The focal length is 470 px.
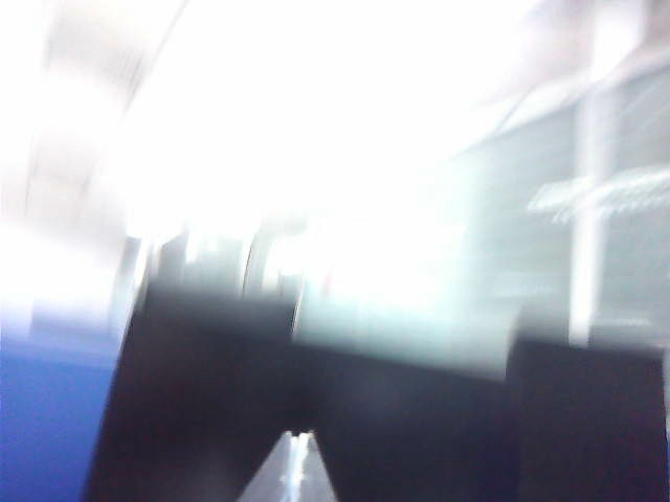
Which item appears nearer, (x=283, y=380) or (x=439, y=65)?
(x=283, y=380)

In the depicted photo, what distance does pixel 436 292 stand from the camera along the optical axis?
184.2 centimetres

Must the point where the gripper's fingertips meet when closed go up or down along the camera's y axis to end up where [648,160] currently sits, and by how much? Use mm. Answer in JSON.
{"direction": "up", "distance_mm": 308}

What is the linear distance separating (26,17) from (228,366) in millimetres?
3007

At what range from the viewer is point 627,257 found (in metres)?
1.309

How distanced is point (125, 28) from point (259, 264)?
5.008 feet

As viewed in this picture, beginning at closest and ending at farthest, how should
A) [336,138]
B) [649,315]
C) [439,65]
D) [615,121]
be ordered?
[649,315], [615,121], [439,65], [336,138]

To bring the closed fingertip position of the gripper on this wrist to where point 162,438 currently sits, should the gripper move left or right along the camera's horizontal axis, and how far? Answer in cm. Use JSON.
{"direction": "left", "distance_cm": 16.7}

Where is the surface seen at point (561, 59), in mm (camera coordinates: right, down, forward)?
(833, -741, 1829)

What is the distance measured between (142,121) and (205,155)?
1.491 feet

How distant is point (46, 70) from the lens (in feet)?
9.473

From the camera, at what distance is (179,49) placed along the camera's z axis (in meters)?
2.724

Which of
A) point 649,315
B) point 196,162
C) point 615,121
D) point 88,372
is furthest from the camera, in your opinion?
point 196,162

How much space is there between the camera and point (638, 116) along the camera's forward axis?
149.2 centimetres

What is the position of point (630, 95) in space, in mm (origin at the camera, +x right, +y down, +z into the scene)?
(927, -507, 1542)

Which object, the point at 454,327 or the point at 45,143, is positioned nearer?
the point at 454,327

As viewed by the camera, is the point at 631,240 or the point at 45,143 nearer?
the point at 631,240

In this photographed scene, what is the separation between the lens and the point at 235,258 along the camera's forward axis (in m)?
2.561

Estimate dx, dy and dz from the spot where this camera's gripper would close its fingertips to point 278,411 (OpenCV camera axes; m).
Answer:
(-0.064, 0.141, 0.441)

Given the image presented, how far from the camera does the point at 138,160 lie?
3063 mm

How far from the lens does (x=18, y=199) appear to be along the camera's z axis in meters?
2.680

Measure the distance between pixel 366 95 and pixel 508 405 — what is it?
2.105m

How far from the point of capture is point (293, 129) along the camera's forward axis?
113.29 inches

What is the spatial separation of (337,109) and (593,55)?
1.353m

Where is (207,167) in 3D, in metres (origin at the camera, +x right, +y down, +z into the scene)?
(-0.880, -0.546, 3.073)

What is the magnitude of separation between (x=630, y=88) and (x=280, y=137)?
75.34 inches

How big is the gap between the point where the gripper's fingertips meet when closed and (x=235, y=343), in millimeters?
439
